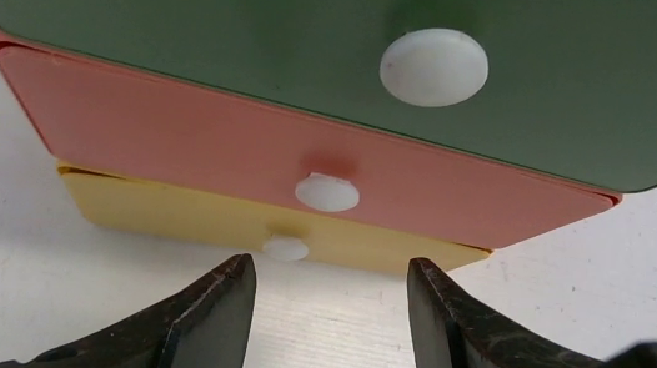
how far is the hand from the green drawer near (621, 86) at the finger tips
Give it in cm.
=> around 9.0 cm
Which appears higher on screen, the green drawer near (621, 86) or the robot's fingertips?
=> the green drawer near (621, 86)
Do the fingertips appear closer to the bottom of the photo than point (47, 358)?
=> no
